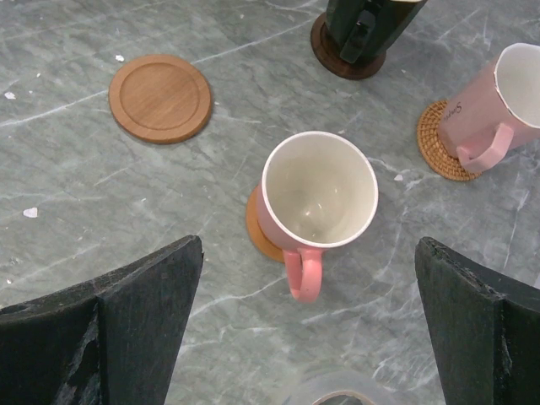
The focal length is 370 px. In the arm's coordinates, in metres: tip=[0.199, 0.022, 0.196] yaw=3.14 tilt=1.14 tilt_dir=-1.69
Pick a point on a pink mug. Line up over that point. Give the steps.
Pink mug: at (320, 190)
Where the gripper would land: (263, 274)
Offset right in the picture ≈ 0.044 m
Offset up in the picture ≈ 0.072 m
Picture right, in the arm's axes = (cos(yaw), sin(yaw)) = (cos(3.14), sin(3.14)) = (-1.000, 0.002)
Picture up, in the arm's axes = (-sin(yaw), cos(yaw)) = (-0.002, -1.000)
Move = offset right × picture right + offset up × picture up = 0.044 × (-1.000, 0.002) + 0.072 × (-0.002, -1.000) = (-0.044, -0.072) m
New position = tip + move = (0.199, 0.022) + (-0.044, -0.072) = (0.155, -0.050) m
Distance to move = √((-0.044)² + (-0.072)²) = 0.084 m
Lined up to begin with (within 0.02 m)? 0.084 ≥ 0.02, so no
